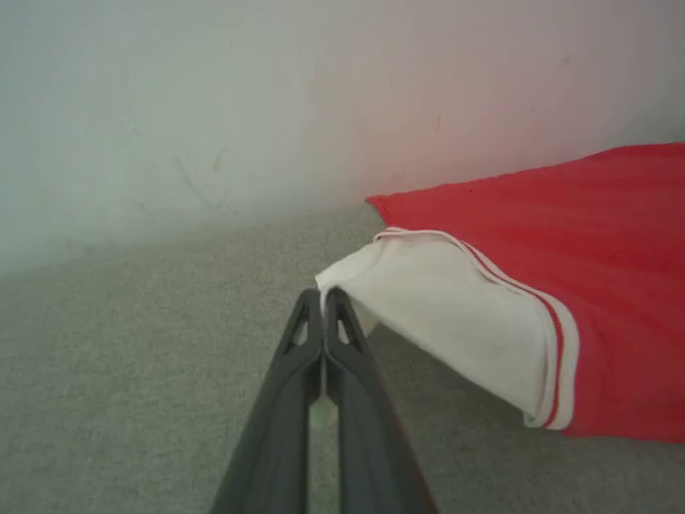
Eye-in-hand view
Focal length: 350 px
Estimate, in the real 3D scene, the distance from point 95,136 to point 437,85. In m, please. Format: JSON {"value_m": 0.311}
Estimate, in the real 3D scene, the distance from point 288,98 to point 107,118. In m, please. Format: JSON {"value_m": 0.158}
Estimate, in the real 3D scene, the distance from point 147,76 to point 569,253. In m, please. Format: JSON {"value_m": 0.358}
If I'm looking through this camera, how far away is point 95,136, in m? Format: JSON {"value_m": 0.305}
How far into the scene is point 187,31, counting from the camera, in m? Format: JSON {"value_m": 0.257}
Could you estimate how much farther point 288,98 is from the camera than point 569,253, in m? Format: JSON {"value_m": 0.041}
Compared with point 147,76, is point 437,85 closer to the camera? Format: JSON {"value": false}
